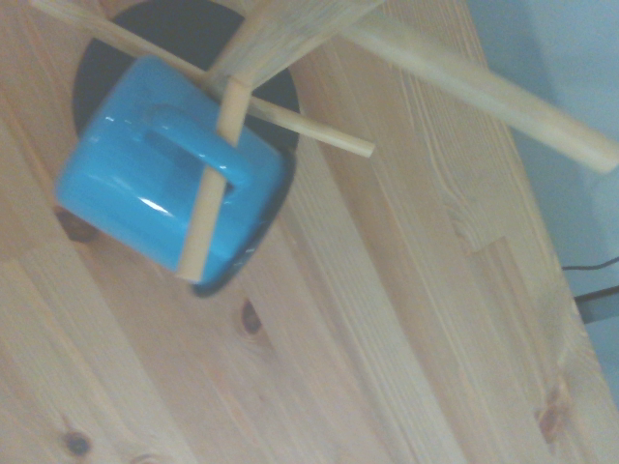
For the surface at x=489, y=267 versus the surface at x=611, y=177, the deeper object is the surface at x=611, y=177.
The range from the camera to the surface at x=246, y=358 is 46 cm.
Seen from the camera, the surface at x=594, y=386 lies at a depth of 56 cm.
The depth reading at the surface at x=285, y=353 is 47 cm.
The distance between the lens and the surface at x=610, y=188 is 84 cm.
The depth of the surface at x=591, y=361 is 56 cm.
